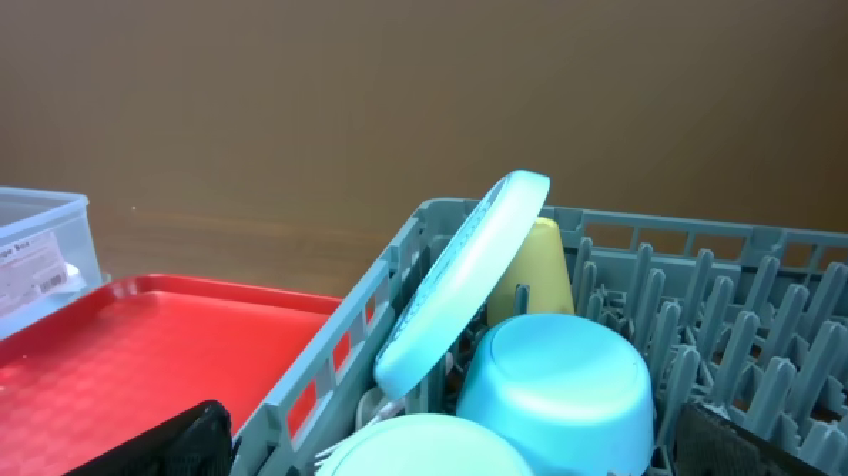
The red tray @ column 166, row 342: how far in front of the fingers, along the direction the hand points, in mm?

267 millimetres

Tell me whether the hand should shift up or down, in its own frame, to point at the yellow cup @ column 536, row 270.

down

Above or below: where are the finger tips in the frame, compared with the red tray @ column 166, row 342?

below

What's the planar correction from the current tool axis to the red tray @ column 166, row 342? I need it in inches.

10.1 inches left / 6.7 inches down

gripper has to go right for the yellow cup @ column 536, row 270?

yep

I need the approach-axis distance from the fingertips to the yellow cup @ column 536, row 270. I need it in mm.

246 millimetres

